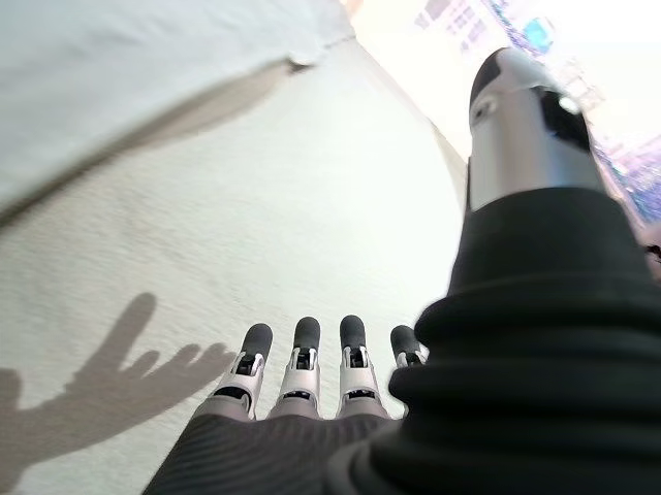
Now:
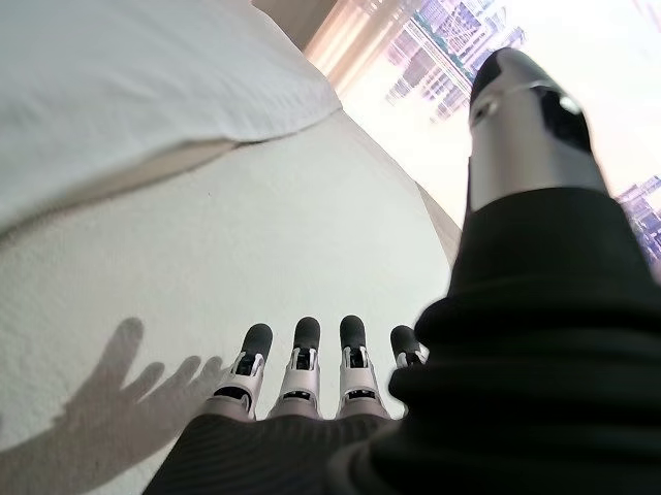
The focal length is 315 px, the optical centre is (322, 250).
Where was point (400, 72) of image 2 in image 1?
[422, 5]
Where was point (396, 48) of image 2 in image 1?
out of view
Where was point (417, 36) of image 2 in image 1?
out of view
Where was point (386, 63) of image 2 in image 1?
out of view
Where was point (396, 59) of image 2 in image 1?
out of view
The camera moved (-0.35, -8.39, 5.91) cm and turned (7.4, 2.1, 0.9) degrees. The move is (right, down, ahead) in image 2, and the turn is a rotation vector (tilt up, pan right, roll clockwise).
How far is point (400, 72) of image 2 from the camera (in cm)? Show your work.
Match in image 1: (422, 5)
Lens distortion: small
Corrected for the turn = (422, 5) rotated by (-7.4, -2.1, -0.9) degrees = (398, 65)
Shift in y = 65 − 72 = -7 px, too small to triangulate
Estimated depth ≈ 214.1 cm
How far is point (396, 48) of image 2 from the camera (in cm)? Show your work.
Match in image 1: out of view, so can't triangulate
Estimated depth ≈ 206.8 cm
